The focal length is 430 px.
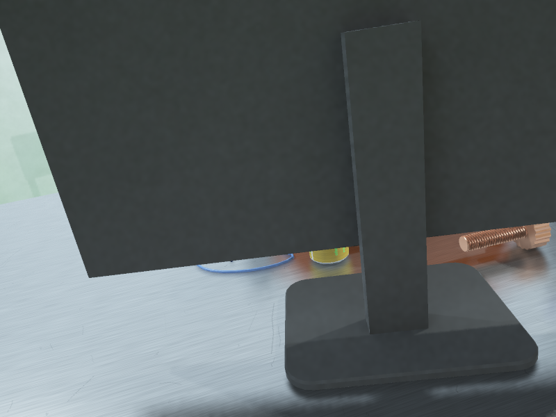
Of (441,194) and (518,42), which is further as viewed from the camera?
(441,194)

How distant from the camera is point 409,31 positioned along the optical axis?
313 millimetres

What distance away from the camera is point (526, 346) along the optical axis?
36.9cm

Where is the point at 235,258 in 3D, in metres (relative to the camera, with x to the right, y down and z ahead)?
(-0.041, 0.048, 0.415)

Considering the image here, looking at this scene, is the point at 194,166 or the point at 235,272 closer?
the point at 194,166

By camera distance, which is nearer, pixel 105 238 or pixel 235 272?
pixel 105 238

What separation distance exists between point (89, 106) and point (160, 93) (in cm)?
6.2

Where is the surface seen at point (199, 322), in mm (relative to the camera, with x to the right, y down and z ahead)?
(-89, 129, 490)

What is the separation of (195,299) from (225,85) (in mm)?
286

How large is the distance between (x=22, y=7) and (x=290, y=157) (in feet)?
0.792

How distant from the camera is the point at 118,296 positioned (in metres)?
0.571

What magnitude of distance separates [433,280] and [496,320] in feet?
0.283

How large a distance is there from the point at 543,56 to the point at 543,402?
0.267 m

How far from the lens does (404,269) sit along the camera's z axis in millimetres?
385

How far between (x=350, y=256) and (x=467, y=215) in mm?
208

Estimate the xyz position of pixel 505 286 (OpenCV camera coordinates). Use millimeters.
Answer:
(246, 84, 467)

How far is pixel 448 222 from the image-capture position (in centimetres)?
39.6

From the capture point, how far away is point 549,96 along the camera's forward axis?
0.353m

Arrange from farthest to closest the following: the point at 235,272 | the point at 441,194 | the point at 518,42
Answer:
the point at 235,272 > the point at 441,194 > the point at 518,42

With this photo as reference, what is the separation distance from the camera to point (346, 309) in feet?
1.491

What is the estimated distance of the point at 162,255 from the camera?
41.6cm

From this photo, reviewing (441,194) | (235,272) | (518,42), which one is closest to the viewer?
(518,42)

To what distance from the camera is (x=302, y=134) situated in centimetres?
36.9
